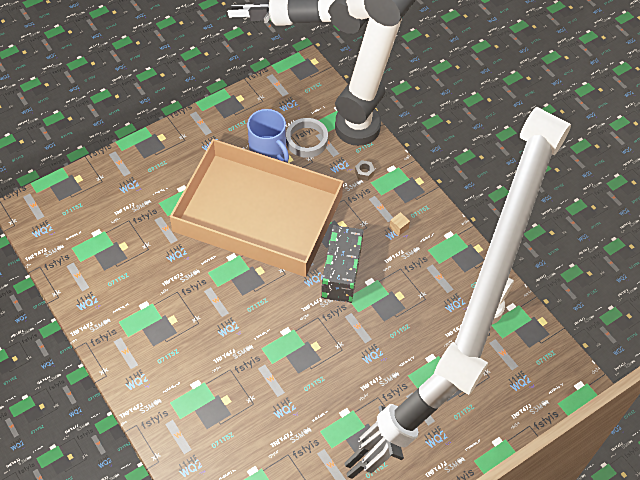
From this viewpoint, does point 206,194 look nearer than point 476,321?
No

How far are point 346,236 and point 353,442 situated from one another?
42.3cm

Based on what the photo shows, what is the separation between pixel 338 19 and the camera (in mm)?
2134

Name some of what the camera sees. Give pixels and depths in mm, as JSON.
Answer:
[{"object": "bin", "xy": [257, 207], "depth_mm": 2189}, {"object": "nut", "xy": [364, 174], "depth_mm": 2221}]

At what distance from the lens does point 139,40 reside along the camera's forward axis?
10.977 feet

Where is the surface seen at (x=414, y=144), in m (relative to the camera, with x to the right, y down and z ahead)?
(0.296, -0.299, 3.141)

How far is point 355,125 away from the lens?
225.6 cm

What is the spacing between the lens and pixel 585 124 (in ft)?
10.49

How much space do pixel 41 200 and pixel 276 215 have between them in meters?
0.52

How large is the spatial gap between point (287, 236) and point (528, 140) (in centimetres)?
74.4

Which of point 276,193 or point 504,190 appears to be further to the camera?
point 504,190

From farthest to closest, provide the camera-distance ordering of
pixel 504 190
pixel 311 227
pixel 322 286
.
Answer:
pixel 504 190
pixel 311 227
pixel 322 286

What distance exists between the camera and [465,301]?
6.827 ft

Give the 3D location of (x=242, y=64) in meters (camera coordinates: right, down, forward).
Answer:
(-0.255, -0.578, 3.300)

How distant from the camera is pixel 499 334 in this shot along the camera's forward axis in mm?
2042

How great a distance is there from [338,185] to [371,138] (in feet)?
0.55

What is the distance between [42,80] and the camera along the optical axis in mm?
3246

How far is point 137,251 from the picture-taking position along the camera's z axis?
2.13 m
